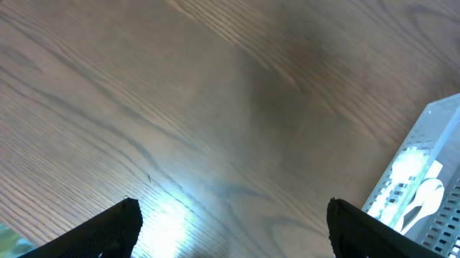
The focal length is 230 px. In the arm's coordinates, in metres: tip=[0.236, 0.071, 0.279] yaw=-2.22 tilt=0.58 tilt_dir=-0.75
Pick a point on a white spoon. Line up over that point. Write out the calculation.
White spoon: pixel (432, 203)
Spot straight below the gripper: (219, 171)
Gap right in the image ≈ 0.345 m
Gap up in the image ≈ -0.049 m
Image right, in the arm's axes = (cos(yaw), sin(yaw)) = (cos(-2.22), sin(-2.22)) = (-0.605, -0.797)
Image up, in the arm's axes = (-sin(yaw), cos(yaw)) = (0.797, -0.605)
Move = gap right × image right + gap up × image up = 0.345 × (-0.605, -0.797) + (-0.049) × (0.797, -0.605) = (-0.248, -0.245) m
Target = tip + move = (0.236, 0.071) + (-0.248, -0.245) = (-0.012, -0.174) m
Length of the move = √((-0.248)² + (-0.245)²) = 0.349 m
Lined up to begin with (within 0.02 m)? 0.349 ≥ 0.02, so no
